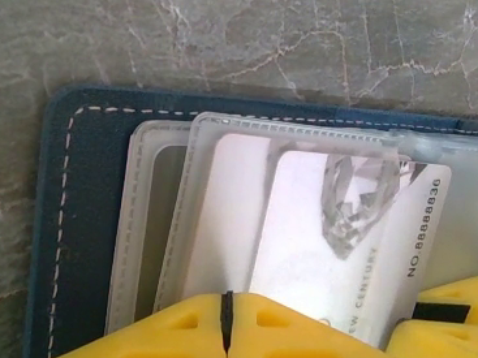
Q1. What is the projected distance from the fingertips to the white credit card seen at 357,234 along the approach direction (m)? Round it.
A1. About 0.02 m.

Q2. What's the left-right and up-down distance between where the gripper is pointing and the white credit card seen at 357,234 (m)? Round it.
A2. Right by 0.03 m / up by 0.00 m.

